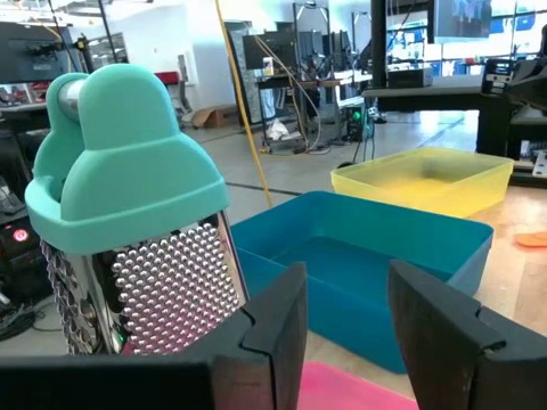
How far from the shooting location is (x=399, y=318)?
0.301ft

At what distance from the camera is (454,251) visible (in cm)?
39.5

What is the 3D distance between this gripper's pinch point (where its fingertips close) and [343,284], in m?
0.323

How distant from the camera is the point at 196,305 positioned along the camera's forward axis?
0.608ft

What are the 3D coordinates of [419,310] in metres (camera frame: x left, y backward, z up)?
(-0.032, -0.078, -0.023)

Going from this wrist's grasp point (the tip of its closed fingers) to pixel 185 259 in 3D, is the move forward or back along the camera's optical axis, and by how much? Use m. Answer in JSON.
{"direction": "forward", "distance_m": 0.070}

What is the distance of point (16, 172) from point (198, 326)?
8.678 feet

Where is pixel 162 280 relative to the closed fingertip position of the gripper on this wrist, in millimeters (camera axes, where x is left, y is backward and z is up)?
(71, -66, -14)

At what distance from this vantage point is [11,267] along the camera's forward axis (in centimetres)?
205.5

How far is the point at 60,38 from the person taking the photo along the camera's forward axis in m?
2.451

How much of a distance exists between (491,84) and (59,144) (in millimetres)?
580

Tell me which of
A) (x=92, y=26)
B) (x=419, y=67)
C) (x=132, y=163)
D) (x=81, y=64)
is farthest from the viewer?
(x=92, y=26)

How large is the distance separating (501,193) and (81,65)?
2849 millimetres

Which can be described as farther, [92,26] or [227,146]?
[92,26]

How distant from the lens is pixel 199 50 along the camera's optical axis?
612.0 centimetres

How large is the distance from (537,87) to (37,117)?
2.683 m

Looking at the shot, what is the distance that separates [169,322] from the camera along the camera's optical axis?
178 millimetres

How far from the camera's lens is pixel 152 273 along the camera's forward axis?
0.170m

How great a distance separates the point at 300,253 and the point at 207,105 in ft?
20.583

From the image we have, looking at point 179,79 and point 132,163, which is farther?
point 179,79

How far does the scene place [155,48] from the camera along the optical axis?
20.530 feet

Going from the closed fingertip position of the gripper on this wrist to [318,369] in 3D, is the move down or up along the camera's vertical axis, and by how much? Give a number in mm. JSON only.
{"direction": "down", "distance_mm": 117}

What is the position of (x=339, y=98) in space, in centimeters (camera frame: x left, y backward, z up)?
(-89.0, -493.5, 143.7)

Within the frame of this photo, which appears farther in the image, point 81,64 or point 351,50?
point 351,50

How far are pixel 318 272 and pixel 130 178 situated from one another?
325mm

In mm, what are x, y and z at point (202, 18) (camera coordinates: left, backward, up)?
(1111, -5967, 2942)

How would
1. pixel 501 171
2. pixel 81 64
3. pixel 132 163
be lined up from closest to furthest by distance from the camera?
pixel 132 163 → pixel 501 171 → pixel 81 64
